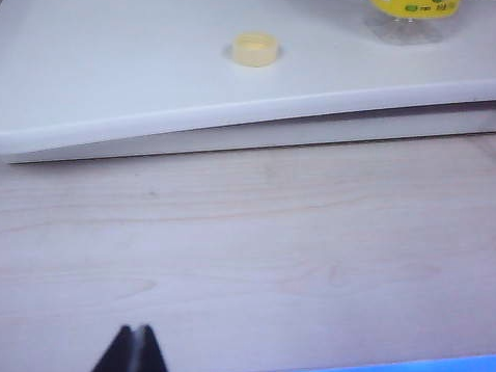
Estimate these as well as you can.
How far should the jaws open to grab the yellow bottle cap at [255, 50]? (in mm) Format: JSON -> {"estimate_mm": 34}
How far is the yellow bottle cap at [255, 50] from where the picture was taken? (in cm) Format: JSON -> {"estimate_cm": 34.1}
